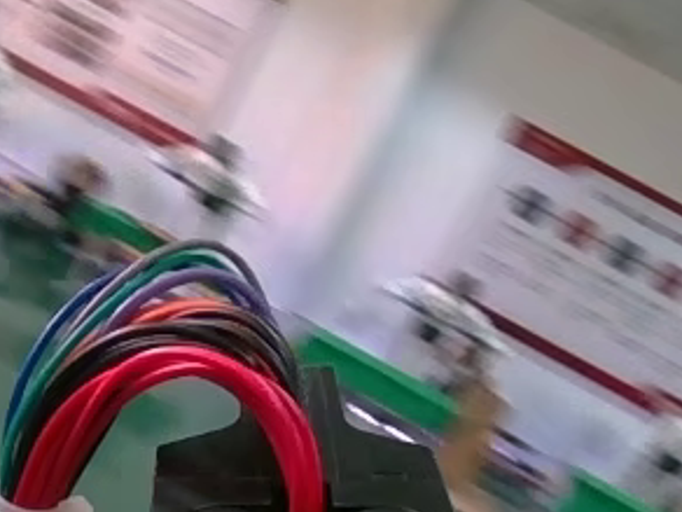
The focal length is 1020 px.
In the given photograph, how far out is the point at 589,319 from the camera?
8.006 metres

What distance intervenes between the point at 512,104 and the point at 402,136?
0.842 metres

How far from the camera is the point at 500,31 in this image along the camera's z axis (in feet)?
26.436

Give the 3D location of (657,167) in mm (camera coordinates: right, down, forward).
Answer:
(2301, -624, 7966)

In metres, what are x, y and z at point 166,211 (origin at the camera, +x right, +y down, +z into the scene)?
(-1.409, -0.347, 8.175)

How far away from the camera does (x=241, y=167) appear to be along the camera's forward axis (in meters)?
8.080

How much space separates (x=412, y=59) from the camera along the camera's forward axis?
8039 mm

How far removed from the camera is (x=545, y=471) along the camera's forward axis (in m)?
7.633

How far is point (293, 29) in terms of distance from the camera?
8121mm

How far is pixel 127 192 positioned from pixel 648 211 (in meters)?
4.003

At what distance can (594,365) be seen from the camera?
7990 millimetres

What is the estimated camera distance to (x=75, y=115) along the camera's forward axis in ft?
27.156

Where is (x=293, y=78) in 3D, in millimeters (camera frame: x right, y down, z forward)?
(-398, -1354, 8130)

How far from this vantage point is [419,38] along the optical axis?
26.327 feet

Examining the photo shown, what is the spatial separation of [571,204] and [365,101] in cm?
173.7
